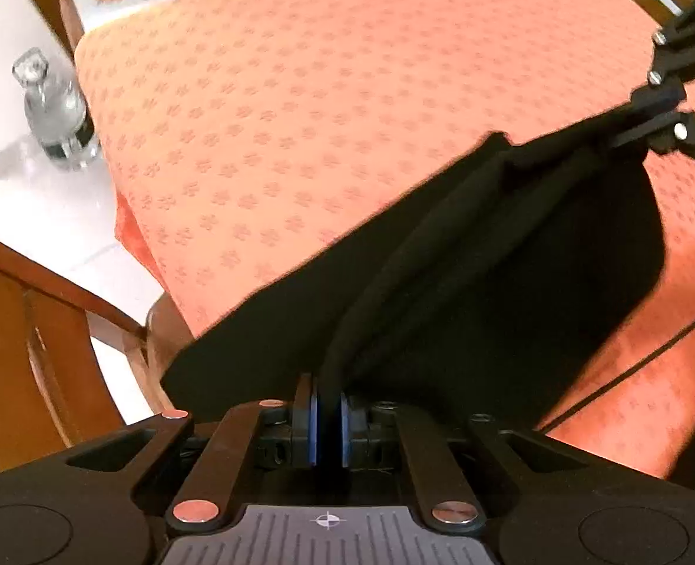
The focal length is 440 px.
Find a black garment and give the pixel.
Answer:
(482, 269)

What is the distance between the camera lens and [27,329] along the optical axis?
0.994 feet

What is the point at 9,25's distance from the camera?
730 mm

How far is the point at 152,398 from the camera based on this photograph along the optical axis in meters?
0.564

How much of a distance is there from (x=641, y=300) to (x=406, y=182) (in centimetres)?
20.4

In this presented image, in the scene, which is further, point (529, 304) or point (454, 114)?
point (454, 114)

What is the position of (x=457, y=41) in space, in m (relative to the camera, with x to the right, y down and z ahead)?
(0.110, -0.234, 0.370)

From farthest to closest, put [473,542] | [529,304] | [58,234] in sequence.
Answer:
[58,234] → [529,304] → [473,542]

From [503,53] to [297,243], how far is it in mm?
301

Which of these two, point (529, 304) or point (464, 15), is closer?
point (529, 304)

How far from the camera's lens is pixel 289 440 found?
0.308 feet

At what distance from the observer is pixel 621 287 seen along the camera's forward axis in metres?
0.266

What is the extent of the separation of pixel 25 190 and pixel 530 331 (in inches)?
56.98

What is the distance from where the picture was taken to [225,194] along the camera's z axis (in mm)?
273

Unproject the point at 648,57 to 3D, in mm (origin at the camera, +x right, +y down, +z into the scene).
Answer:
(435, -315, 449)

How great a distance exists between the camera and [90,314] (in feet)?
1.439

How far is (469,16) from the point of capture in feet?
1.287

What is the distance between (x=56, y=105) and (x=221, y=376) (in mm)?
1182

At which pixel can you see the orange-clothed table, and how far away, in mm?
(334, 63), 332 mm

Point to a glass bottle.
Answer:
[51,109]
